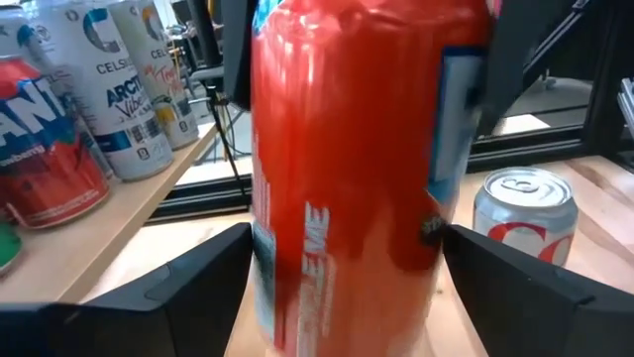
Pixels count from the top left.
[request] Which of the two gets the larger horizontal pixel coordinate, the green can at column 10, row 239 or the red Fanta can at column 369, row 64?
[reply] the red Fanta can
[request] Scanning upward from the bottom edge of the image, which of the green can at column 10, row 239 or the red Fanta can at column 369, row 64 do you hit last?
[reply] the red Fanta can
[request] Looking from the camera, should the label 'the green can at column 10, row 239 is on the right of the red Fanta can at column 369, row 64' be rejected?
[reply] yes
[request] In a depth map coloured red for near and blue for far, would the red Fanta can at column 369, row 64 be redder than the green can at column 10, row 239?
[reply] yes
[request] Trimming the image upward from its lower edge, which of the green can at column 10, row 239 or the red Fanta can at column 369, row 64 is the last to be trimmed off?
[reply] the red Fanta can
